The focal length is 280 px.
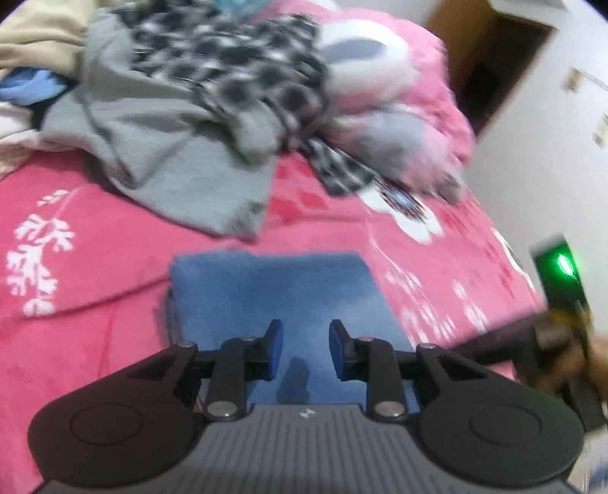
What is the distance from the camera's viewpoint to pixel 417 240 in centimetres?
50.3

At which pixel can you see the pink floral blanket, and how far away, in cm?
(76,304), 17.2 cm

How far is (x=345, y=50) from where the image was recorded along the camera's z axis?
44.1 cm

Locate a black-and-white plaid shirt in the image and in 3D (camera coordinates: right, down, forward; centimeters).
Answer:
(236,64), at (-9.8, -28.0, 32.4)

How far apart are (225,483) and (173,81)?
407 mm

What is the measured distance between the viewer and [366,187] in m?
0.55

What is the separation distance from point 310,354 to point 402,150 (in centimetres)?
51.5

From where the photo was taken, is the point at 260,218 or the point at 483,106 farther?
the point at 483,106

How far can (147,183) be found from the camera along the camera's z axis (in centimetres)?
27.3

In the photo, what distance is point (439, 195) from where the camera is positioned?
0.73 meters

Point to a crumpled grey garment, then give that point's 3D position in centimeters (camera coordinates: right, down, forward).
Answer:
[182,163], at (-14.7, -11.9, 30.4)

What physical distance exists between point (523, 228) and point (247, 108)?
1795mm

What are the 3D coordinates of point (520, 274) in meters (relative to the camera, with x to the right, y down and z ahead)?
(0.702, 0.040, 0.735)

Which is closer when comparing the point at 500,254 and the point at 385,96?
the point at 385,96

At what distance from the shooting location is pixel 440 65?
603mm

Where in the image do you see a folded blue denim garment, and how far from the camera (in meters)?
[274, 288], 0.217 meters

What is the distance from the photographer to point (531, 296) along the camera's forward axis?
2.198ft

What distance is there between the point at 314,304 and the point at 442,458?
197 mm

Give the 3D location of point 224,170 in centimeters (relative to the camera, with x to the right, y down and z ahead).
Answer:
(-10.5, -12.0, 34.6)

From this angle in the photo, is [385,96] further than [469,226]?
No

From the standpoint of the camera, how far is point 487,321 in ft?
1.44

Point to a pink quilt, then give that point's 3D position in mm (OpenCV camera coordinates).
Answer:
(380, 95), at (161, -360, 523)
